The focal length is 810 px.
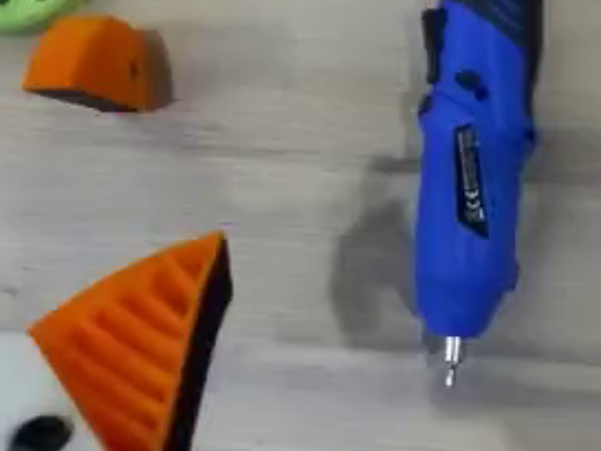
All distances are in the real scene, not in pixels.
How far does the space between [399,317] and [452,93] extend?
116 millimetres

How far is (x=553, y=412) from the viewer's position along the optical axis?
1.274 feet

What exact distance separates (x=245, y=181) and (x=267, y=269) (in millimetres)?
45

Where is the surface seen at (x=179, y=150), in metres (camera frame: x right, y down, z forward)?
(-0.058, -0.037, 0.411)

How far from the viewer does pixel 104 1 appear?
41.3cm

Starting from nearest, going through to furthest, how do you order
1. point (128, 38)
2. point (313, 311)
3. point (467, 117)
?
point (467, 117), point (128, 38), point (313, 311)

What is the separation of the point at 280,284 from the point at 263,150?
0.067 metres

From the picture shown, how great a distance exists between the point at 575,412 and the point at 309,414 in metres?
0.133

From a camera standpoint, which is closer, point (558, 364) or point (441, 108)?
point (441, 108)

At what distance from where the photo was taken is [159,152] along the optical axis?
0.413 meters

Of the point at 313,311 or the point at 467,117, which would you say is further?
the point at 313,311

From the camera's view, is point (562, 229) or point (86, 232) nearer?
point (562, 229)

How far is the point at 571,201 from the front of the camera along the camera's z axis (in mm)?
382

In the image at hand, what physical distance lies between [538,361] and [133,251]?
20.9 cm

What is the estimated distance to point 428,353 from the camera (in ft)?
1.302

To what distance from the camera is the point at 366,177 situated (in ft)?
1.303

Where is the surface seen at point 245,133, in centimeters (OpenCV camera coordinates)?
(-2.6, -4.6, 40.6)

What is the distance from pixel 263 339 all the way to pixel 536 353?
136 millimetres

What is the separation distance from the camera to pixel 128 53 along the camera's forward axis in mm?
376

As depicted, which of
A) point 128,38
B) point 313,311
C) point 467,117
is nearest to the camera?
point 467,117

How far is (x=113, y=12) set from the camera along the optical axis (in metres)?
0.413

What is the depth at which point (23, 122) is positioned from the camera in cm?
42.3

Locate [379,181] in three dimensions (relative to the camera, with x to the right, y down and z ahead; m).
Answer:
(0.040, -0.022, 0.396)
